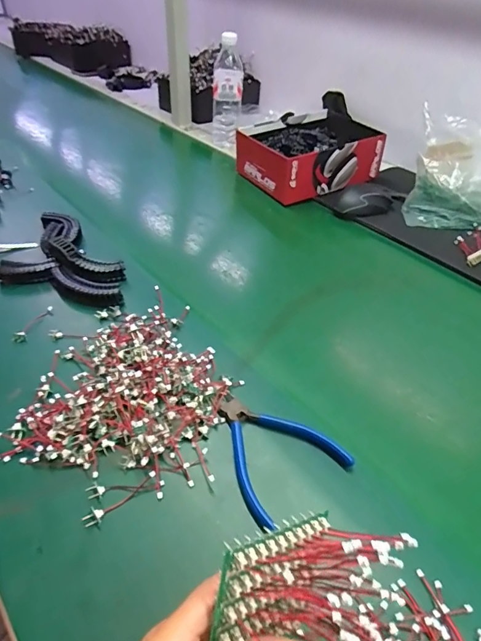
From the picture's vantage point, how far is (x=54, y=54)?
1.70 meters

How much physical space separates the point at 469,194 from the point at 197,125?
2.307 ft

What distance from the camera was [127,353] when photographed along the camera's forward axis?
1.589 feet

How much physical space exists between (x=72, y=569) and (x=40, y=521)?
1.98 inches

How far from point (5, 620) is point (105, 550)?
7.6 centimetres

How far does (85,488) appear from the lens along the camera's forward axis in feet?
1.23

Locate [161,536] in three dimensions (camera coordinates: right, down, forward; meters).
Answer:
(-0.066, 0.180, 0.357)

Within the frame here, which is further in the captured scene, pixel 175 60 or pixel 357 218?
pixel 175 60

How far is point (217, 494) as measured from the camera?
38.5cm

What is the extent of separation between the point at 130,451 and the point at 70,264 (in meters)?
0.30

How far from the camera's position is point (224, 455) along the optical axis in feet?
1.36

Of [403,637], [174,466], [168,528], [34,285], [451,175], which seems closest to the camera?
[403,637]

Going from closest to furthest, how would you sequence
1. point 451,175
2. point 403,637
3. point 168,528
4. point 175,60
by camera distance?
point 403,637, point 168,528, point 451,175, point 175,60

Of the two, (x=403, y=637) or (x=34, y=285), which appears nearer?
(x=403, y=637)

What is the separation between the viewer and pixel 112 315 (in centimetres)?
54.1

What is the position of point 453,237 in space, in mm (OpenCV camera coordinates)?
(373, -145, 753)

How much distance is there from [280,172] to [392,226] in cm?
23.2

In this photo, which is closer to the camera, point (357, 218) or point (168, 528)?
point (168, 528)

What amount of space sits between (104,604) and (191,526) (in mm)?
82

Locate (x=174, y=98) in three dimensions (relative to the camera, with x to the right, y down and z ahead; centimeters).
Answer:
(-17.9, -60.3, 116.4)

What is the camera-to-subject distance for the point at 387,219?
2.610 ft

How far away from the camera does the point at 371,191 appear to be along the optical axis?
79.3 cm

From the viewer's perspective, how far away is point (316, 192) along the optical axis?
33.08 inches
